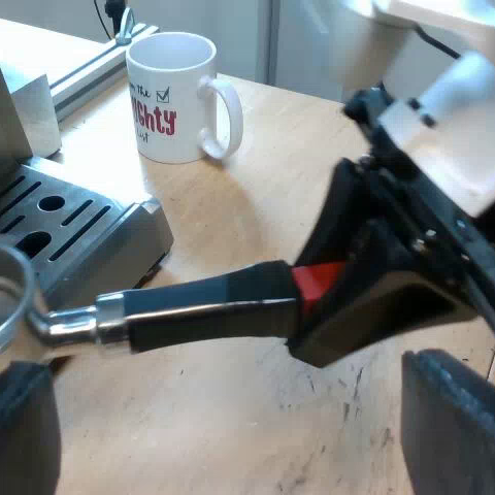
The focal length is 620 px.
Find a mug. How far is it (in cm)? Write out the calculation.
Position in the image: (162, 103)
Edges: (177, 32), (193, 160)
Apparent size = √((193 - 177)² + (160 - 32)²) = 129 px
Physical size ≈ 12.0 cm
Distance = focal length × physical size / apparent size = 620 × 12.0 / 129 = 57.7 cm
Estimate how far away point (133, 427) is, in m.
0.384
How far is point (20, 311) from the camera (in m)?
0.228
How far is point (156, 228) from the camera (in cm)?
46.3
